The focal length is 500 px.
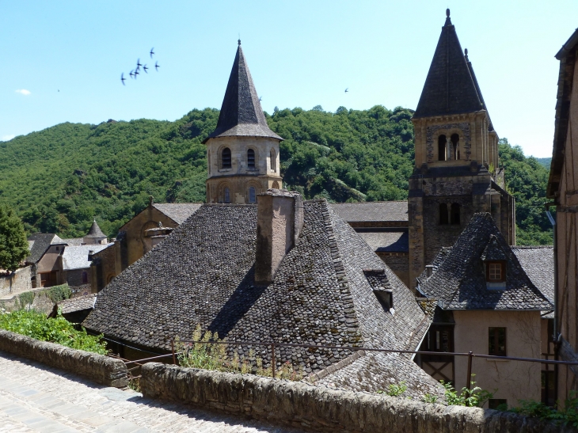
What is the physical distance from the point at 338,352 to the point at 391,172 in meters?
55.3

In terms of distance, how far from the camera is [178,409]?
630 cm

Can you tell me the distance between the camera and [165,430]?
5594mm

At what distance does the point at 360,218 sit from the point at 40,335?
86.2ft

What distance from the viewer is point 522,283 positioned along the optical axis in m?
15.3

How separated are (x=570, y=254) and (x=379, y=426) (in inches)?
244

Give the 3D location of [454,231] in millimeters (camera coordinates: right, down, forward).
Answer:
(9831, 892, 29406)

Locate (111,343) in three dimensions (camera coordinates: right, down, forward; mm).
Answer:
(-5242, 3759, 14633)

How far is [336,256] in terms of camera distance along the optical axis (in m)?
13.0

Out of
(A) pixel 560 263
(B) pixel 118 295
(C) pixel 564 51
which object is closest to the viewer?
(C) pixel 564 51

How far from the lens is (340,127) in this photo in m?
74.7

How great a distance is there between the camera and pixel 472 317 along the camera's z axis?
15.3 m

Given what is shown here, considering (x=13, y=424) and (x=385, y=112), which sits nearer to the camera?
(x=13, y=424)

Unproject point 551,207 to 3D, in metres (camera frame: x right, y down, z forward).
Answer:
(6.15, -0.22, 11.62)

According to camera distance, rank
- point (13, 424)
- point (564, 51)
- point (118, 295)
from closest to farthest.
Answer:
point (13, 424) → point (564, 51) → point (118, 295)

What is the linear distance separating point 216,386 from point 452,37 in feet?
96.0

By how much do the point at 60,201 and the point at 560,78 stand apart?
80.5 meters

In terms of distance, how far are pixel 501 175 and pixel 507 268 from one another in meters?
23.0

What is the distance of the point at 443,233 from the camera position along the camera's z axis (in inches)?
1165

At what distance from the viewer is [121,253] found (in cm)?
3097

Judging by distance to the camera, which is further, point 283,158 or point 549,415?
point 283,158

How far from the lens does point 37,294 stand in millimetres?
40562

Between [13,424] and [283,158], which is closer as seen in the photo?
[13,424]
